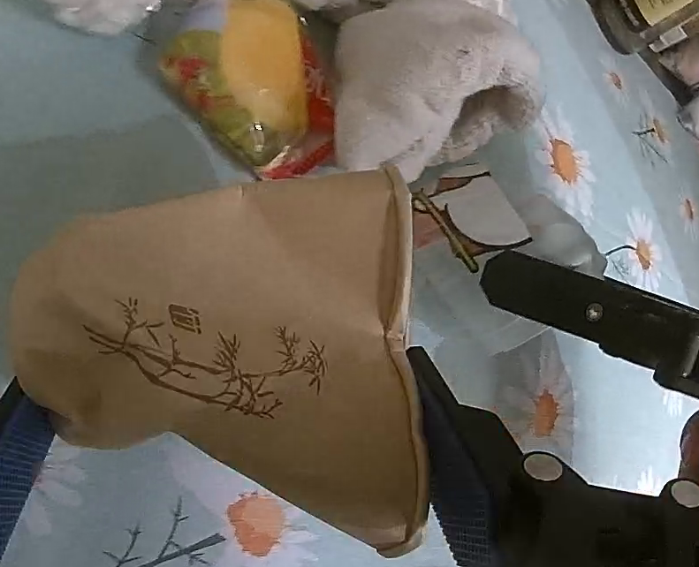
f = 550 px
Tell me the distance from the viewpoint to point (452, 179). Round it.
Answer:
20 cm
State how much farther from the camera point (190, 66) is than point (225, 367). Round it.
Answer:
6 cm
Between point (482, 393) and point (498, 122), which is further from where the shot was taken?
Answer:
point (482, 393)
Point (498, 122) is how far from point (190, 66)? Round it.
Answer:
11 cm
Along the viewing direction, how far away is point (0, 80)? Round it.
Answer:
13 cm
Depth estimate for point (2, 344), please. Round it.
Answer:
12 cm
how far between point (452, 179) and point (2, 344)
Round it.
Answer:
16 cm
